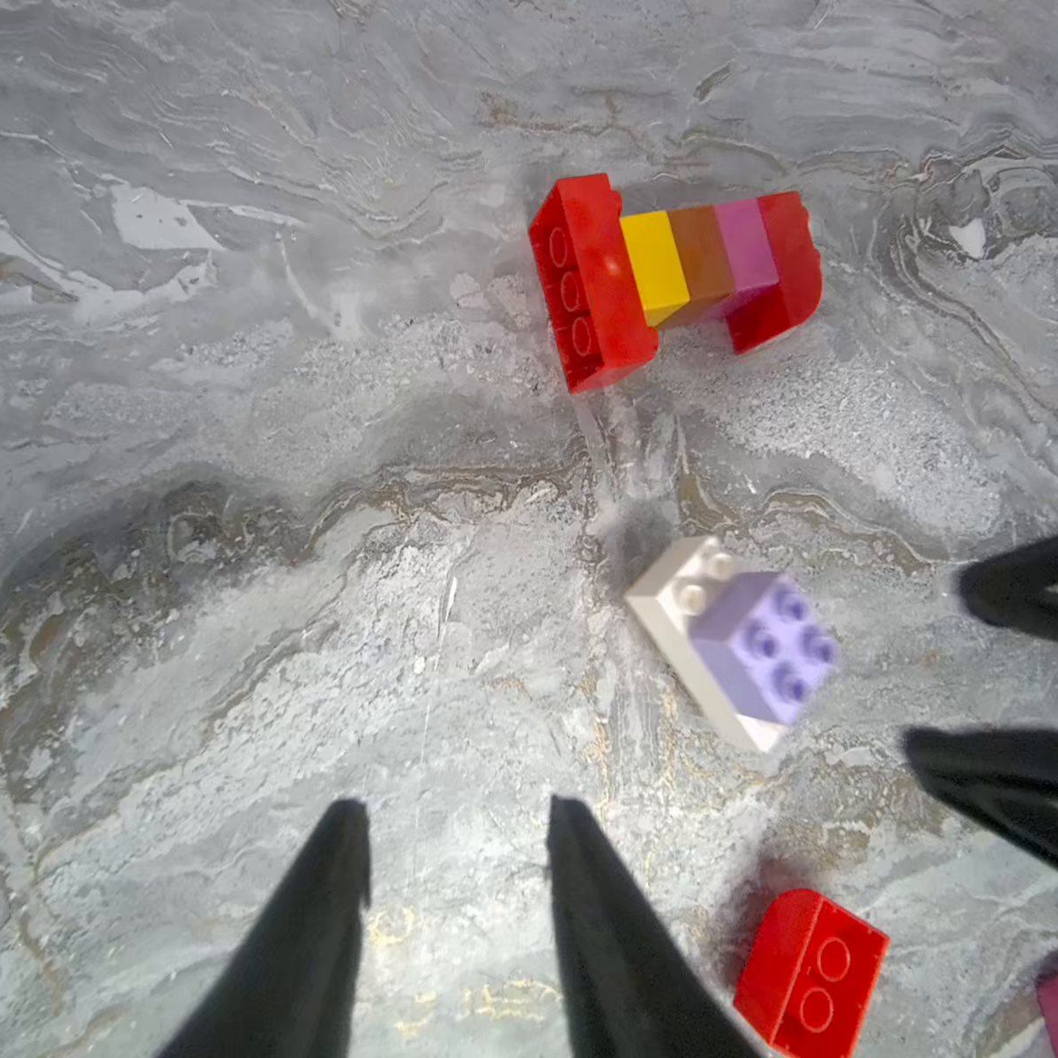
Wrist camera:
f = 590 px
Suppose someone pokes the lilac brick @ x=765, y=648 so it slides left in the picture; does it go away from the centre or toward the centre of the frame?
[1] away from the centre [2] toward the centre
2
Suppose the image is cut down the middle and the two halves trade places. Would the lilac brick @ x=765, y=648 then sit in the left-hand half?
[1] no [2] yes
2
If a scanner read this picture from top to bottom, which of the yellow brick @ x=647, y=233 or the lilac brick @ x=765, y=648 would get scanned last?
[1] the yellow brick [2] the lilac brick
2
